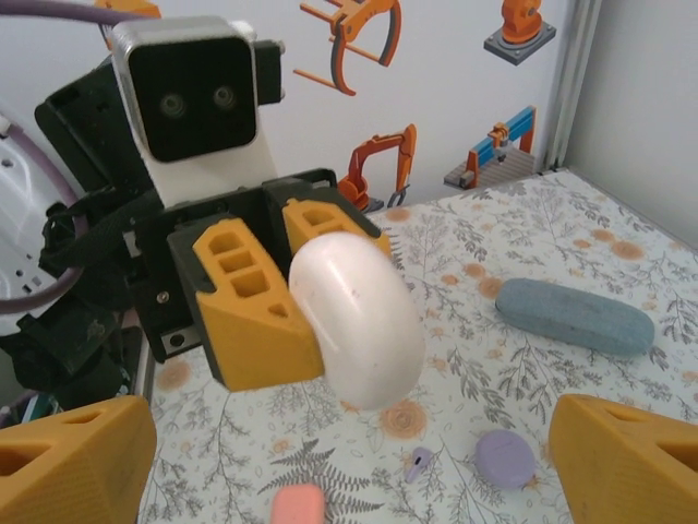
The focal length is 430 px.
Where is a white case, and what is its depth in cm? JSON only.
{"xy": [354, 321], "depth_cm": 10.0}
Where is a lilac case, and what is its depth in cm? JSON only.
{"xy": [504, 460], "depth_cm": 36.5}
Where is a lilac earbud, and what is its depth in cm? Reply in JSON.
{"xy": [417, 464], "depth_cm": 38.1}
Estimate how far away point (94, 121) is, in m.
0.232
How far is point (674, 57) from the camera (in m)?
0.601
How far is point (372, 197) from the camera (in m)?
0.796
